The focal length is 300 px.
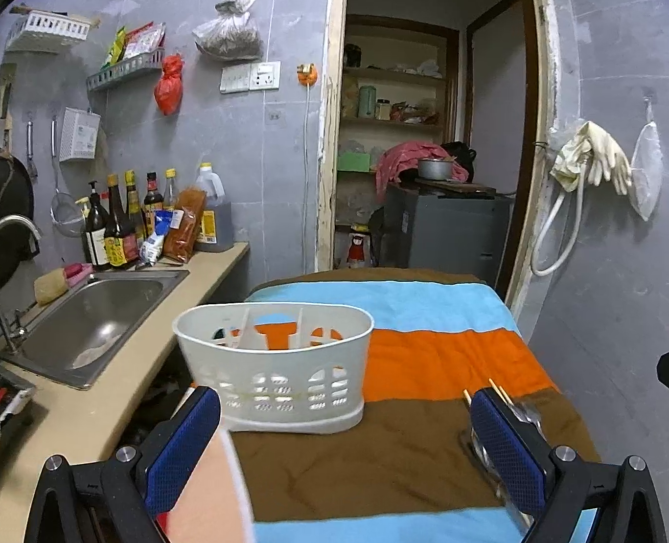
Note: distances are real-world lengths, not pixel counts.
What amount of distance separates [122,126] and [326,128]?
26.93 inches

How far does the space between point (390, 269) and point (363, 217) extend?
1478 mm

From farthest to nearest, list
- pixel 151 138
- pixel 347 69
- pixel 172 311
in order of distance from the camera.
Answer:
pixel 347 69
pixel 151 138
pixel 172 311

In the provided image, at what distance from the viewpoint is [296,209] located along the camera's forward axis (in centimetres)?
86.8

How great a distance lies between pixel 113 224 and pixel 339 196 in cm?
165.7

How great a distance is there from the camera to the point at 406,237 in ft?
4.357

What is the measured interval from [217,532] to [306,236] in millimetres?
801

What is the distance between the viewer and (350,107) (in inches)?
74.45

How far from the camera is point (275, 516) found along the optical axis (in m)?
0.195

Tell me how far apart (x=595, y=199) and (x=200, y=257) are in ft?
3.943

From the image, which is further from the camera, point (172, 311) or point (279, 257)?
point (279, 257)

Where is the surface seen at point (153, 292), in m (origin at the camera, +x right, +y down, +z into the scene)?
(-0.451, 0.042, 0.655)

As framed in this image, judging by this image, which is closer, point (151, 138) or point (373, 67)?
point (151, 138)

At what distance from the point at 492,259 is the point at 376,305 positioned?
1.059m

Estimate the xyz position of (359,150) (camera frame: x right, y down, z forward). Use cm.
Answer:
(16.5, -84.3, 197.0)

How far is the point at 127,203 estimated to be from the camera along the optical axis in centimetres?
74.0

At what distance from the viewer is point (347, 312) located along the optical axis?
29.7 centimetres

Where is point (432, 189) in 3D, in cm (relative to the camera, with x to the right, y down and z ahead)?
(45.9, -39.6, 134.1)

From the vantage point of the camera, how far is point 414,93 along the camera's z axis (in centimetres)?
188.3

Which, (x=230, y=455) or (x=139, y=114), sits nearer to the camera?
(x=230, y=455)

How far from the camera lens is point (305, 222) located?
2.904 ft

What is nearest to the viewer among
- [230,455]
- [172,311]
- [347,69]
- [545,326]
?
[230,455]

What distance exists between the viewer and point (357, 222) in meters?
2.113
